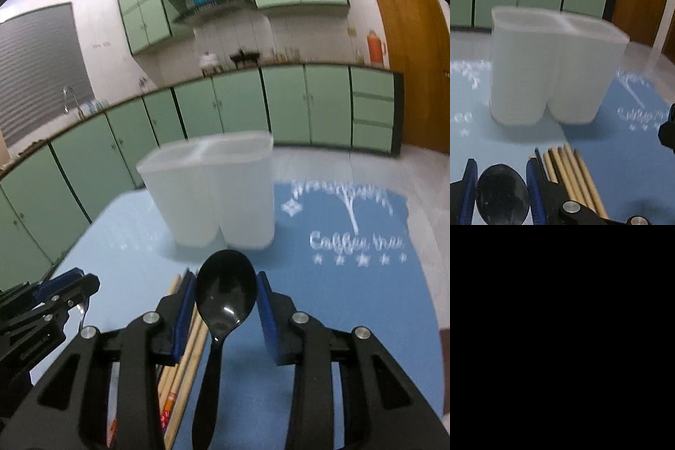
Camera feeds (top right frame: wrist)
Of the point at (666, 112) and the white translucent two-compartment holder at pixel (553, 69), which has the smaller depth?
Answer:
white translucent two-compartment holder at pixel (553, 69)
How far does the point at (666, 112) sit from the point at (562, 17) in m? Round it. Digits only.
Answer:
0.26
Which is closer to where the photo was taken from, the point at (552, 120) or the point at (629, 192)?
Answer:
point at (629, 192)
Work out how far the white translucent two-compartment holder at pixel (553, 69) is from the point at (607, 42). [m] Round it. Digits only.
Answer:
0.07
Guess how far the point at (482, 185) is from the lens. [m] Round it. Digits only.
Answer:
0.10
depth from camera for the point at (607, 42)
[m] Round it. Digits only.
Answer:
0.23
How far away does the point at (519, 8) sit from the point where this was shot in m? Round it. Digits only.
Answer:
0.25
